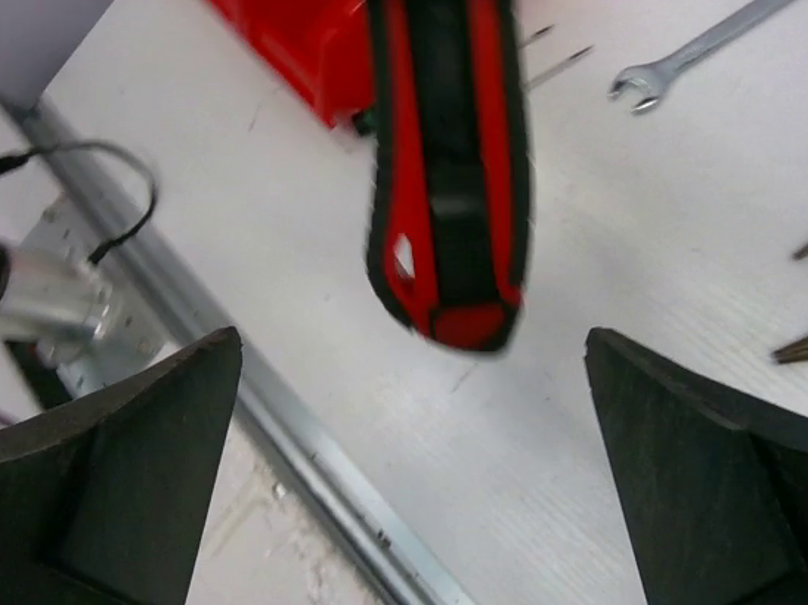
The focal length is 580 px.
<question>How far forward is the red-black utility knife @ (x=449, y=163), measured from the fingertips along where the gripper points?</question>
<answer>0.018 m</answer>
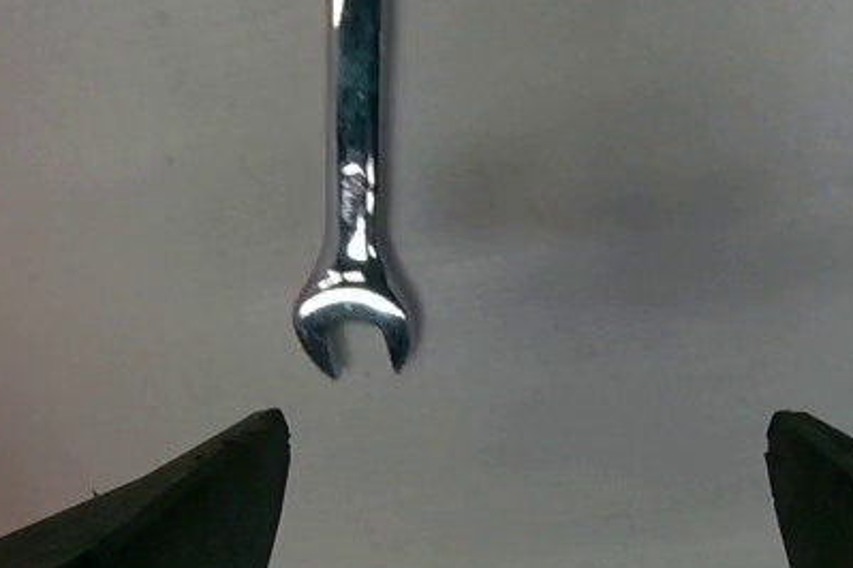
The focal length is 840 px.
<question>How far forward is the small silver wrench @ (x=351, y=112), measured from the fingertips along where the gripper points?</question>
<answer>0.072 m</answer>
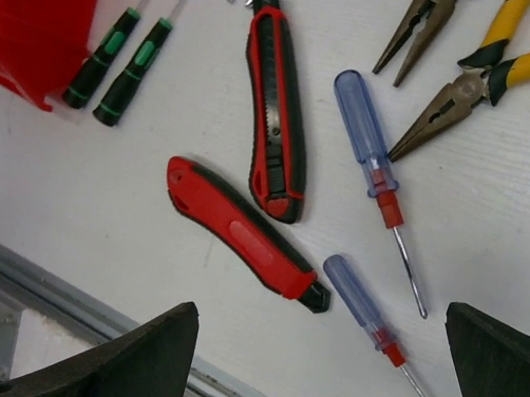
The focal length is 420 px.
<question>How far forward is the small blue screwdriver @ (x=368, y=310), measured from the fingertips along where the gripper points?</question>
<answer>0.069 m</answer>
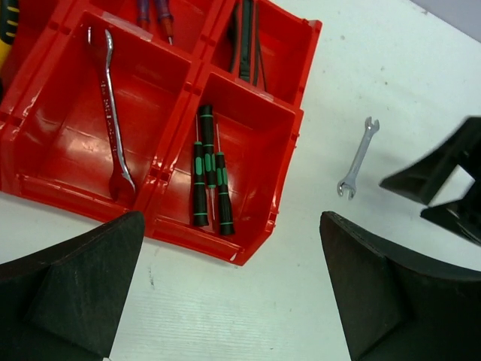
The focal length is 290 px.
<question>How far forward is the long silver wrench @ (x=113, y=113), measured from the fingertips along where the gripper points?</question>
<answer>0.151 m</answer>
